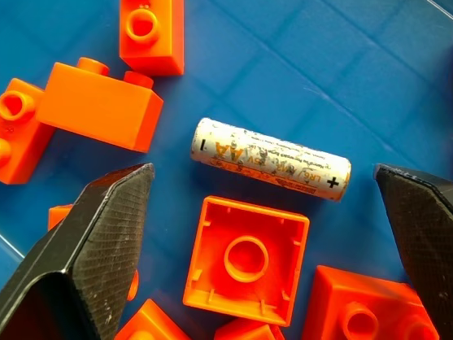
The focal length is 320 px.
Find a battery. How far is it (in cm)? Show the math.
Pixel: (267, 159)
Endpoints: (194, 137), (348, 182)
Size in the image = √((348 - 194)² + (182 - 137)²) = 160 px
Real size ≈ 4.7 cm
Depth = focal length × real size / size in the image = 320 × 4.7 / 160 = 9.4 cm
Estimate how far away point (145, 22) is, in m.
0.10
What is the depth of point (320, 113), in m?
0.11
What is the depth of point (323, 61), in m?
0.11
